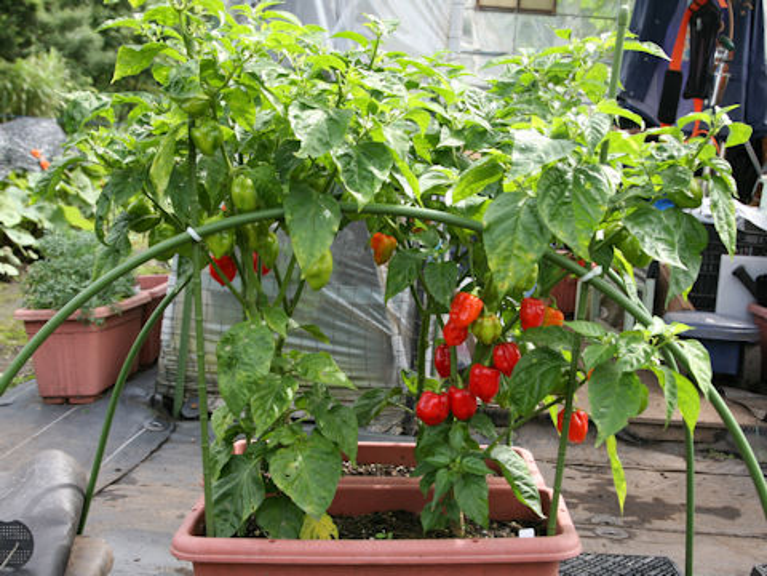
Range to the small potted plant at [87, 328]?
In camera coordinates, the small potted plant at [87, 328] has a depth of 10.6 ft.
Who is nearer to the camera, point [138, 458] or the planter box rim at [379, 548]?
Looking at point [138, 458] and the planter box rim at [379, 548], what sits nearer the lens is the planter box rim at [379, 548].
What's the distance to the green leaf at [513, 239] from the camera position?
In camera coordinates, the green leaf at [513, 239] has a depth of 5.0 ft.
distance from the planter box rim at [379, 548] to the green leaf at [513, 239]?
distance from the planter box rim at [379, 548] to the green leaf at [513, 239] is roughly 1.6 ft
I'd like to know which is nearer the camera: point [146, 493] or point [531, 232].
Of the two, point [146, 493] and point [531, 232], the one nearest the camera is point [531, 232].
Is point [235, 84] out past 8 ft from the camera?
no
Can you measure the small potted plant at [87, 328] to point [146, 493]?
As the crow flies, the small potted plant at [87, 328] to point [146, 493] is 2.3 ft.
